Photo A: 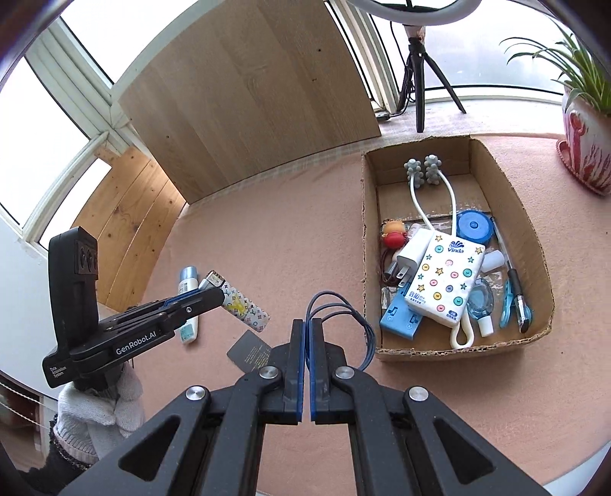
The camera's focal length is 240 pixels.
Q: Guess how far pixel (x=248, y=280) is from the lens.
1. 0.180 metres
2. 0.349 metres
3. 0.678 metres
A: 2
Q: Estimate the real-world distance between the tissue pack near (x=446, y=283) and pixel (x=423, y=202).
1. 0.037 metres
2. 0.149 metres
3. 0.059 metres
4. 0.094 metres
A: 2
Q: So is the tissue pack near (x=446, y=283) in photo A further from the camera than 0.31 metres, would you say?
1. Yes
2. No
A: 2
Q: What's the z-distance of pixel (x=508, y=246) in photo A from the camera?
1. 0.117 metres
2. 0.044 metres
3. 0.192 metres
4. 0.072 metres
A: 3
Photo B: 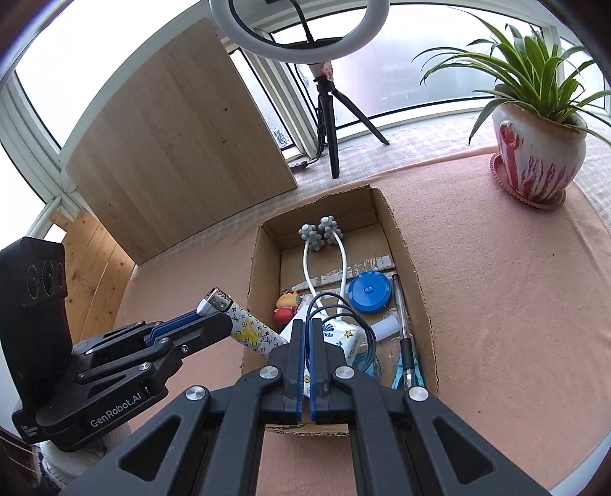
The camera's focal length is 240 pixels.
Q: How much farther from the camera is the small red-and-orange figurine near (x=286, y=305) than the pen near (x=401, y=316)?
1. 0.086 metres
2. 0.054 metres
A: 2
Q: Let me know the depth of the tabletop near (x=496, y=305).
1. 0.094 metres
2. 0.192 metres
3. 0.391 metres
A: 2
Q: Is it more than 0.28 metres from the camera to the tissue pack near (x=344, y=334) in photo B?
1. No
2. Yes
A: 1
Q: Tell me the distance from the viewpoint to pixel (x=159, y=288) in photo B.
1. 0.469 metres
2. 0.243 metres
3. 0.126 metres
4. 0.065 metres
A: 1
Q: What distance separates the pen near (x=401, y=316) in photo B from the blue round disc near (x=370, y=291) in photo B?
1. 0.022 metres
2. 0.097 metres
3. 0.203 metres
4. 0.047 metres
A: 4
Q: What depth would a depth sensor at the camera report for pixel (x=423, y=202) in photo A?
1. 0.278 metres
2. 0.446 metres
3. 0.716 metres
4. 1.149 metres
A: 1
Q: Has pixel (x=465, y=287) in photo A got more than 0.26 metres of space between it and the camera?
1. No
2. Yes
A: 1
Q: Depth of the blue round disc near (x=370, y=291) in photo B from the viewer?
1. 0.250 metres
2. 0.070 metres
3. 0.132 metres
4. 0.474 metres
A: 1
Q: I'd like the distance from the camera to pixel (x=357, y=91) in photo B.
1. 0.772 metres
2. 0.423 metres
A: 2
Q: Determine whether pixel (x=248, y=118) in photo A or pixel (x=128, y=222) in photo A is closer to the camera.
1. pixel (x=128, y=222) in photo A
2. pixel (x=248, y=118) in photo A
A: 2
